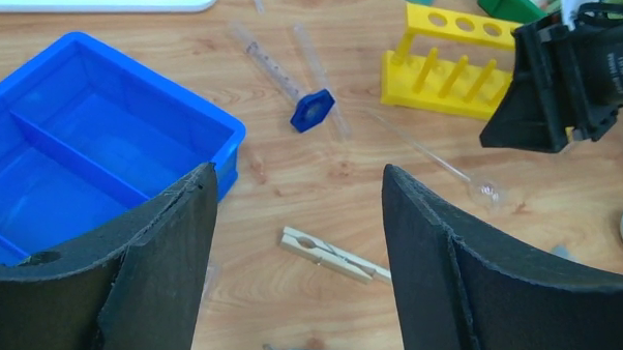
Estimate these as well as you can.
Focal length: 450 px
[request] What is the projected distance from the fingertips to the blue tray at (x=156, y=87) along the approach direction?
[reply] Looks like 19.0 centimeters.
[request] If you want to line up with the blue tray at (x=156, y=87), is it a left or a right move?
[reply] My answer: left.
